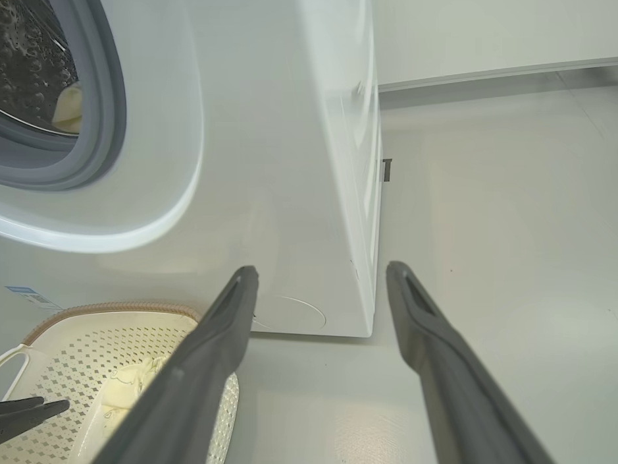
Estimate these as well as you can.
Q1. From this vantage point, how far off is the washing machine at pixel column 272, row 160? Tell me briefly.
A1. I'd estimate 233 millimetres.

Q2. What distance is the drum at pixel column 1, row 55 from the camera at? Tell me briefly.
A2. Close to 443 millimetres.

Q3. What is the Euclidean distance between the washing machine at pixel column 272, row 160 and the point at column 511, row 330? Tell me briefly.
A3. Just about 398 millimetres.

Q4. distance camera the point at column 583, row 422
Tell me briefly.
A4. Around 336 millimetres.

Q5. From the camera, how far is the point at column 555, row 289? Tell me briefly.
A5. 443 millimetres or so.

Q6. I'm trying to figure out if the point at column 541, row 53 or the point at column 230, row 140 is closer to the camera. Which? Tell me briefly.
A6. It's the point at column 230, row 140.

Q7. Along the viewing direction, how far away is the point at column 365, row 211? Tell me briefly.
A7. Somewhere near 379 millimetres.

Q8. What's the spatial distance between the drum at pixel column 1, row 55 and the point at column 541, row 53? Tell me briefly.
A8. Around 987 millimetres.

